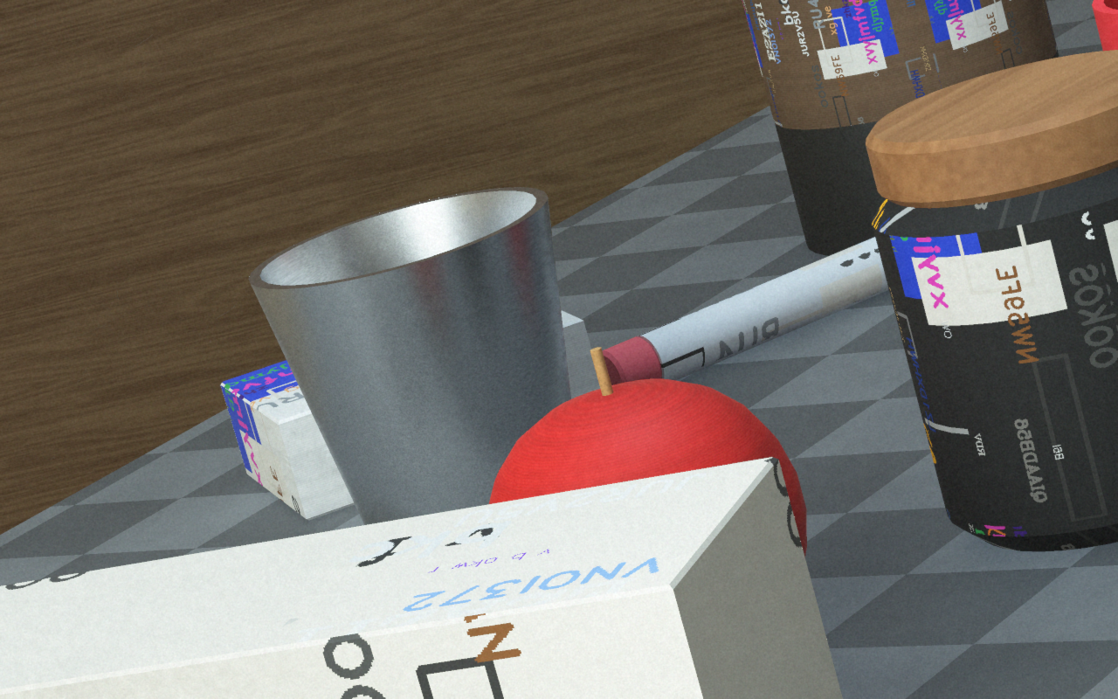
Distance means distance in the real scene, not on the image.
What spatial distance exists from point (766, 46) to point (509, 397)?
0.798 ft

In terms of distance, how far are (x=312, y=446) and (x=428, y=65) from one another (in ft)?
8.977

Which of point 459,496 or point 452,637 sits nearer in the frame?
point 452,637

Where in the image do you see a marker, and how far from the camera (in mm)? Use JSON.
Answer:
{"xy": [750, 317], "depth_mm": 1152}

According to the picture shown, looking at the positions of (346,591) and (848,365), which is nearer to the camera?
(346,591)

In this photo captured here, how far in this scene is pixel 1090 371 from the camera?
889 mm

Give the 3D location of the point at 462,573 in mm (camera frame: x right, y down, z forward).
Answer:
(-18, 41, 765)

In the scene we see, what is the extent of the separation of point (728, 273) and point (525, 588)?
52.1cm

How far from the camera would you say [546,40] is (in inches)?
150.01

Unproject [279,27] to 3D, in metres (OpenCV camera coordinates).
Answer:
(-0.258, -0.297, 3.829)

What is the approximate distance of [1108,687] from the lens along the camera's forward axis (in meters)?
0.818

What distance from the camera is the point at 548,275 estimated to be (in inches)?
40.78

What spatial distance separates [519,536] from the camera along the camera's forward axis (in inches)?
30.66

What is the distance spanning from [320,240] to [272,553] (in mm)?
268

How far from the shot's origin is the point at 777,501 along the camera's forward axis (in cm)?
78.0

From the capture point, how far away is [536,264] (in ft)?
3.375

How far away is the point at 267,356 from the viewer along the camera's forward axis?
12.832 feet

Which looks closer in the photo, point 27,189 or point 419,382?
point 419,382
